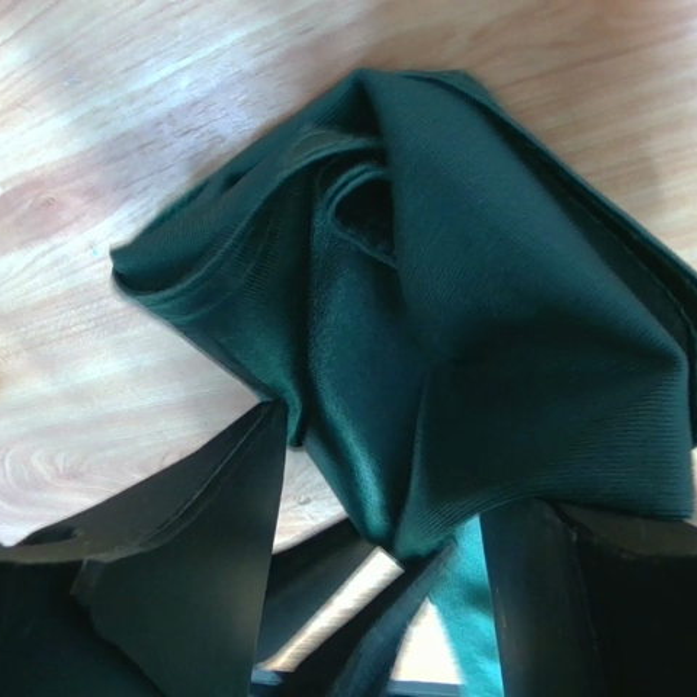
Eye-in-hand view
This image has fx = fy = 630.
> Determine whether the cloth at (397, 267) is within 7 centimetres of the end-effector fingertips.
yes
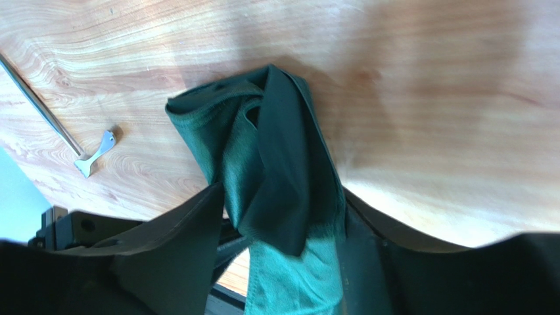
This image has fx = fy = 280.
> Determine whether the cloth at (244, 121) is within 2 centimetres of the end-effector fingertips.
no
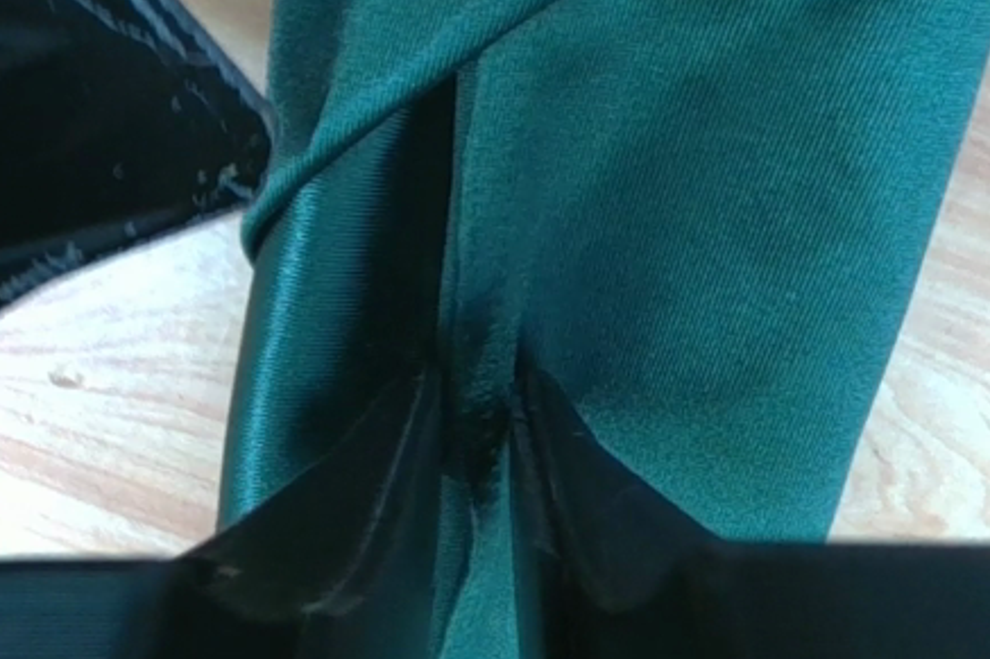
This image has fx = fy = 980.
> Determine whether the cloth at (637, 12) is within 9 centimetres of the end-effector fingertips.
yes
